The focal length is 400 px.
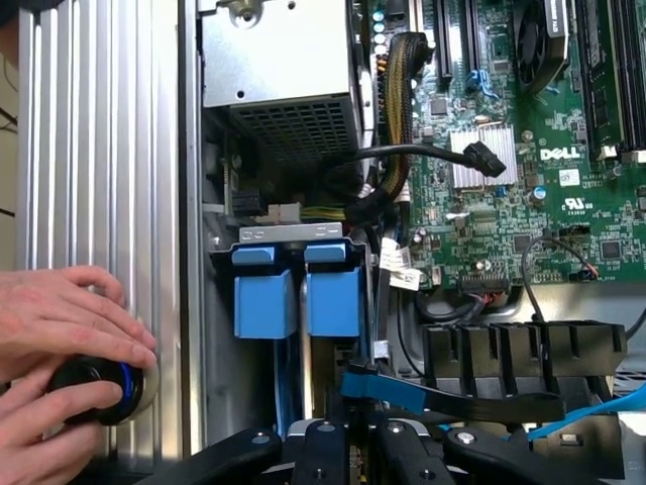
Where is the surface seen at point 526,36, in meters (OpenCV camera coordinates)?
(0.134, -0.138, 0.259)

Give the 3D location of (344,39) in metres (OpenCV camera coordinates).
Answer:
(0.009, -0.085, 0.162)

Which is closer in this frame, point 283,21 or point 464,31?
point 283,21

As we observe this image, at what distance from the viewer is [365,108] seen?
1.046 feet

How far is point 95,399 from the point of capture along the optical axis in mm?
274

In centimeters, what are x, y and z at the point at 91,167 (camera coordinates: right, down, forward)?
(-21.6, -7.5, 36.8)

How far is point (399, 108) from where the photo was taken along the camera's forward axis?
0.224 meters

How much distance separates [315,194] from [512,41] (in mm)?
188

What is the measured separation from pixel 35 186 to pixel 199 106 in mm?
302

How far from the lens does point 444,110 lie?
30.0 cm

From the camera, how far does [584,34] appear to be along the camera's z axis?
27.9 centimetres

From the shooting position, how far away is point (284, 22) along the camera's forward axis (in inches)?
6.54

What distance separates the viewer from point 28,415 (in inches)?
9.79

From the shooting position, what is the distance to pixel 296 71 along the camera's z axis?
16.4 centimetres

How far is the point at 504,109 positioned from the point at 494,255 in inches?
4.28

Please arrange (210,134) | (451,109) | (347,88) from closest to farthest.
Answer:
1. (347,88)
2. (210,134)
3. (451,109)

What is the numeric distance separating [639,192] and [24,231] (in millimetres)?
513

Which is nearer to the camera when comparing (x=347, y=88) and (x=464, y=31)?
(x=347, y=88)

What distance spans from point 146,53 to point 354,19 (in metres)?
0.268

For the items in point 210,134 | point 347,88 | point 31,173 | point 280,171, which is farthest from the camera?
point 31,173

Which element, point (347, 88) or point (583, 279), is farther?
point (583, 279)

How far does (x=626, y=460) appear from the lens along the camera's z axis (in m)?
0.193

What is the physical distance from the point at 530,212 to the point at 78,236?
0.384m
